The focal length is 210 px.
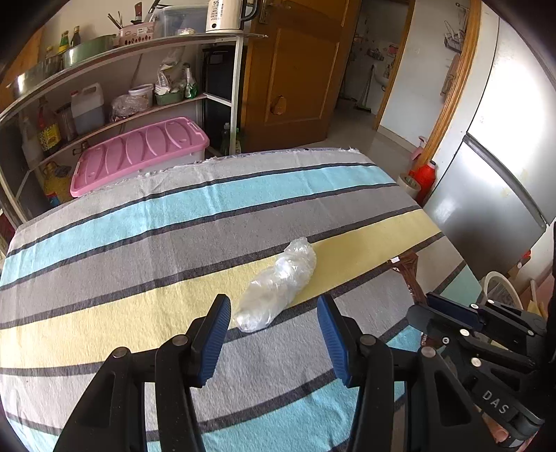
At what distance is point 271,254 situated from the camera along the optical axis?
0.17m

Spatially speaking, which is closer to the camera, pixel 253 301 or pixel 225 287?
pixel 253 301

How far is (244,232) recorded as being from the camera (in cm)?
18.0

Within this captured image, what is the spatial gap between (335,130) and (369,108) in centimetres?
177.2

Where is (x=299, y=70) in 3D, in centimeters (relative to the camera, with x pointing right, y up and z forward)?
(13.0, 97.1, 90.3)

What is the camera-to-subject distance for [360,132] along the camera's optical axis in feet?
6.28

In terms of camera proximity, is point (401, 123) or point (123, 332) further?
point (401, 123)

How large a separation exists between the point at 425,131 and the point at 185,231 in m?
2.59

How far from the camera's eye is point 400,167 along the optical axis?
1.55 m

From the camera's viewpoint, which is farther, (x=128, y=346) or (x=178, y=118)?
(x=178, y=118)

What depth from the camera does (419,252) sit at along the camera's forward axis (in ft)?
0.64

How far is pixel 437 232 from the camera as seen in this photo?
226 mm

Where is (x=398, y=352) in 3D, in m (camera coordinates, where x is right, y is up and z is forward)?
(0.051, -0.045, 0.069)

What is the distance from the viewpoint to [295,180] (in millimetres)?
239

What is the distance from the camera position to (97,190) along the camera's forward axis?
0.18 metres

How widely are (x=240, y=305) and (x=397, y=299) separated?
130 millimetres

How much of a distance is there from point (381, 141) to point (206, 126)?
1.79 meters

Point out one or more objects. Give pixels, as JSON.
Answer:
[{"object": "crumpled clear plastic bag", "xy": [278, 288]}, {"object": "white kettle", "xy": [226, 15]}]
